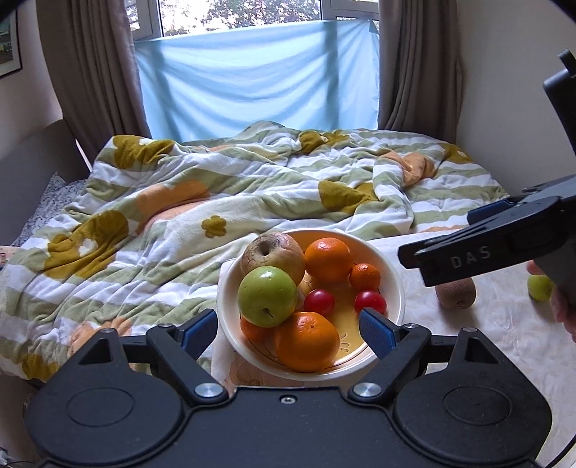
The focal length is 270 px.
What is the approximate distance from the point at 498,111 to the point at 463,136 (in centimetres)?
30.7

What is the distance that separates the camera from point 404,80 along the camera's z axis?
1056 millimetres

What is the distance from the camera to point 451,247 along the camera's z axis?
0.13 metres

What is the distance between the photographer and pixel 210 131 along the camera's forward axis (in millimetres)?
1330

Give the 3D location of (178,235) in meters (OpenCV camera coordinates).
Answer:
(-0.277, -0.041, 0.638)

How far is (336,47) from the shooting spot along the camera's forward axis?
1.08 m

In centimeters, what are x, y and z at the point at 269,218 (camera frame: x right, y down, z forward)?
(-4.8, -8.8, 69.8)

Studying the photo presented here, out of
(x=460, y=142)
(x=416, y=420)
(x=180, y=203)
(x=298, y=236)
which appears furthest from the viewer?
(x=460, y=142)

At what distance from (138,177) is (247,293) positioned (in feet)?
2.70

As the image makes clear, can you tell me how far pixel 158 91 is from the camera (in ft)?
3.70

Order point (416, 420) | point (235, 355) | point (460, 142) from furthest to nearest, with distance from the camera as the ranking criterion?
1. point (460, 142)
2. point (235, 355)
3. point (416, 420)

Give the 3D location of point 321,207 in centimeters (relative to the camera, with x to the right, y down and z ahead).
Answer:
(9.0, -12.0, 71.0)

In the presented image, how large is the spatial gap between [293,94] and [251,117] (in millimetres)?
257

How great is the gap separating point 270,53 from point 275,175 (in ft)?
2.66

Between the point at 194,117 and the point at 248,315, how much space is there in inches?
54.77

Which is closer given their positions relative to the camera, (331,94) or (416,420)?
(416,420)

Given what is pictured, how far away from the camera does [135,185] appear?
80.1 cm

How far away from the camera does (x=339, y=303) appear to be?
28.9 centimetres

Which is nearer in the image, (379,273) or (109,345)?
(109,345)

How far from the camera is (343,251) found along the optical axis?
0.29 m

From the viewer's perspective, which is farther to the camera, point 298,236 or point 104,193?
point 104,193

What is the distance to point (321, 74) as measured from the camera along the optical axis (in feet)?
3.90

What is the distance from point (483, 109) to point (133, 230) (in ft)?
5.04
